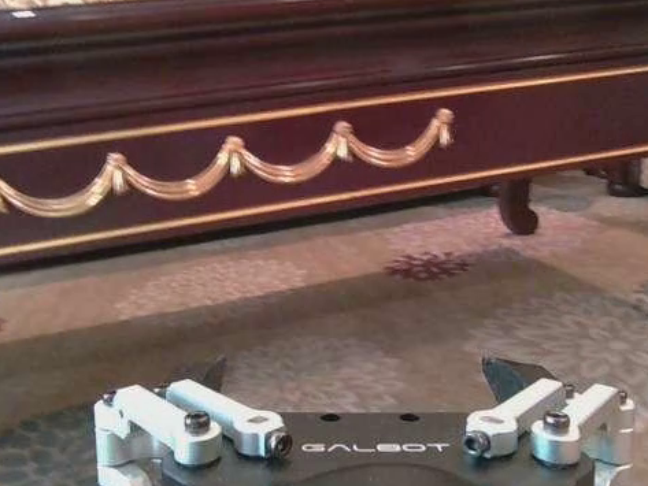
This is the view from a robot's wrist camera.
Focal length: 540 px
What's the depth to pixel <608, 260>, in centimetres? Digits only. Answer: 117.7
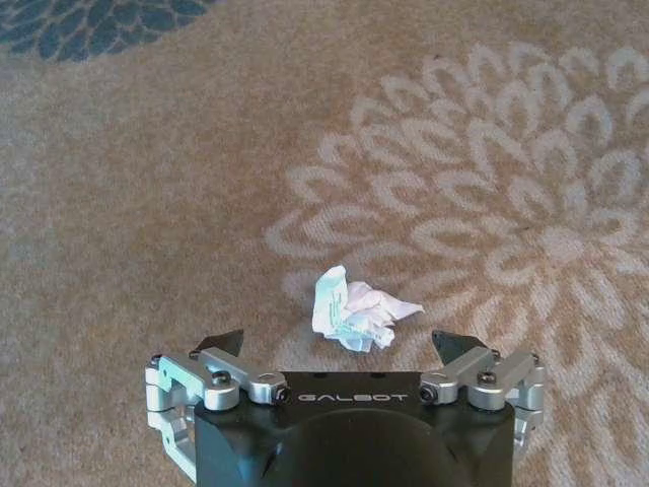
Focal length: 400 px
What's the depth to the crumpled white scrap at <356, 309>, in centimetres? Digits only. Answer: 29.0
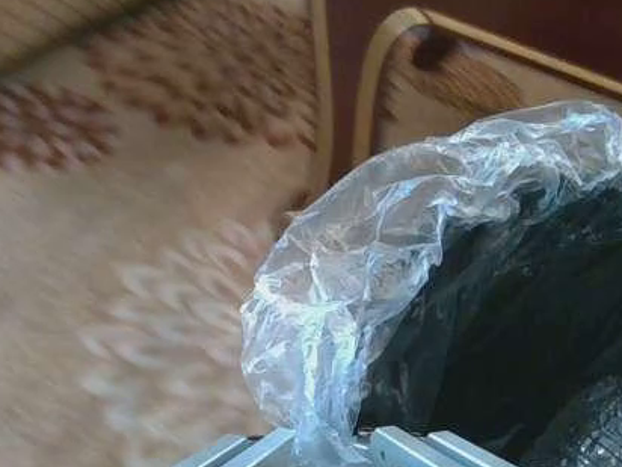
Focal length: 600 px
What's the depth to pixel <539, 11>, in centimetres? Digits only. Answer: 50.7
